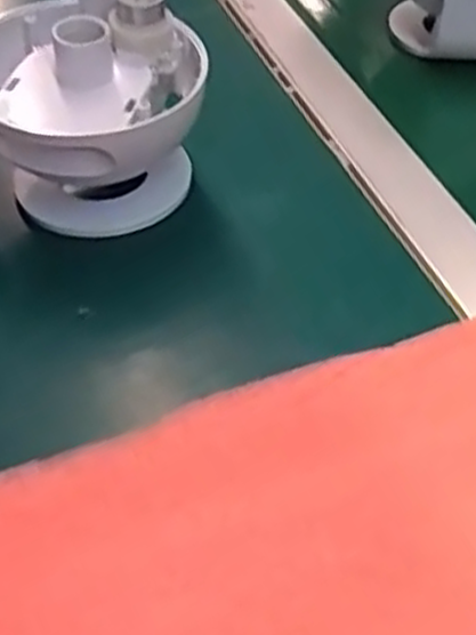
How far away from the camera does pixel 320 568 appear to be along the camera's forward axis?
1.058ft

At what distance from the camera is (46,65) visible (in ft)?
1.498

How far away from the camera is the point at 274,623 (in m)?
0.310

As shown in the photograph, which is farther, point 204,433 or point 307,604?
point 204,433

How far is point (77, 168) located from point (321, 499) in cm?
19.0

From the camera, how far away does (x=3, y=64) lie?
440mm

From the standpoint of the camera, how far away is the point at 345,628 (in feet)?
1.012

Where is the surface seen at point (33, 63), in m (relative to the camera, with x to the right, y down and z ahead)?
(-0.101, -0.127, 0.450)

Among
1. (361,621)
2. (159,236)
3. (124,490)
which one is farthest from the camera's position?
(159,236)

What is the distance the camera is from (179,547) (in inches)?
12.88

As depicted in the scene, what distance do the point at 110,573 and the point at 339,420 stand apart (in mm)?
105

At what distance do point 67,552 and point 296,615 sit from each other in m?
0.084

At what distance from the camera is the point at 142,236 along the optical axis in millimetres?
464

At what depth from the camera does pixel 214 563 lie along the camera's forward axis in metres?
0.322

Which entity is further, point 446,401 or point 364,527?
point 446,401

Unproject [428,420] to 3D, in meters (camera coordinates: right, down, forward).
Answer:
(0.078, 0.042, 0.361)

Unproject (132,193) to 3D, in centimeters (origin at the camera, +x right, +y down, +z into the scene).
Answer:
(-5.5, -6.5, 47.3)

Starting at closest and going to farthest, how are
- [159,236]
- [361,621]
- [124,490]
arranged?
1. [361,621]
2. [124,490]
3. [159,236]

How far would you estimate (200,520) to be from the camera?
33.2cm

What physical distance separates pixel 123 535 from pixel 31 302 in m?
0.157

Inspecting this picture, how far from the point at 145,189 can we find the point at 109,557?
0.212m

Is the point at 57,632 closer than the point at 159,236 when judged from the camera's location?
Yes

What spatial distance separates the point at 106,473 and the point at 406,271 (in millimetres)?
235
